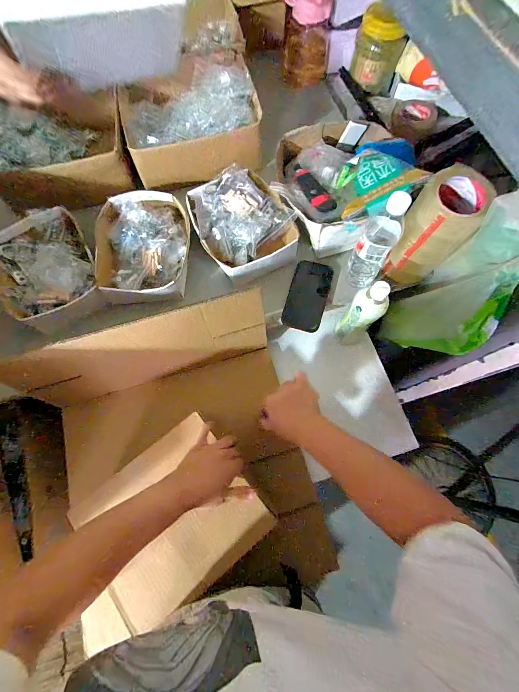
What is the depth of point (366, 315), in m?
0.575
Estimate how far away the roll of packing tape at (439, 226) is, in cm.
56.4
